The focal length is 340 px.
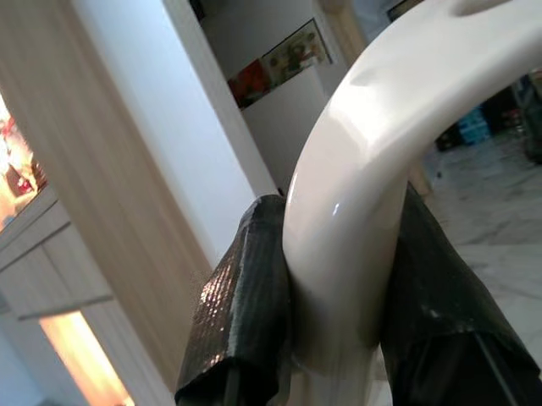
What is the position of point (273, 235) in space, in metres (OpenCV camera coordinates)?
(0.000, 0.008, 0.070)

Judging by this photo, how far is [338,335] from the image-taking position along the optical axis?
0.068 m

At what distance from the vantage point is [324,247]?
0.195 ft

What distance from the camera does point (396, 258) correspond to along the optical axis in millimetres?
64

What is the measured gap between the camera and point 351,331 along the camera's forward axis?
6.7 cm

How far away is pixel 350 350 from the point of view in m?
0.070

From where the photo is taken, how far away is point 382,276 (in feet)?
0.206

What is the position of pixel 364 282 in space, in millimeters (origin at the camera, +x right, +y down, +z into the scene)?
(17, 15, 62)

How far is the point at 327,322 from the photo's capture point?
0.066 m

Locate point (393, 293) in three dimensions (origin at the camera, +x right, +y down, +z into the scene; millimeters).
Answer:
(22, 17, 63)

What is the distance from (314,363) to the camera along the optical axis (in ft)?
0.233

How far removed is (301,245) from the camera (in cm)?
6.2

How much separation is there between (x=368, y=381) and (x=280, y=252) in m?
0.035
